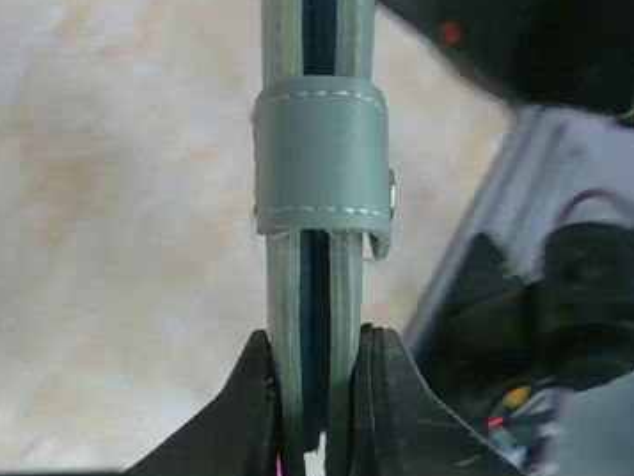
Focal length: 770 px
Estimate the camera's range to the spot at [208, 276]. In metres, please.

The z-distance from the camera to the spot at [208, 276] is 0.409 meters.

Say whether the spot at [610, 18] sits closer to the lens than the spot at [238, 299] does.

Yes

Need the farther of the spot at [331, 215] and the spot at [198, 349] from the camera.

For the spot at [331, 215] versus the spot at [198, 349], the deeper object is the spot at [198, 349].

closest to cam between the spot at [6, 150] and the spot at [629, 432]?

Between the spot at [6, 150] and the spot at [629, 432], the one that comes first in depth is the spot at [6, 150].

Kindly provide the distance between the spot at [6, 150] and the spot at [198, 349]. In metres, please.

From the spot at [6, 150] to the spot at [198, 349] it is 0.132 meters.

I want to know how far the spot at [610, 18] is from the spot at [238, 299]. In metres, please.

The distance from the spot at [610, 18] to the spot at [238, 299] is 0.246 meters.

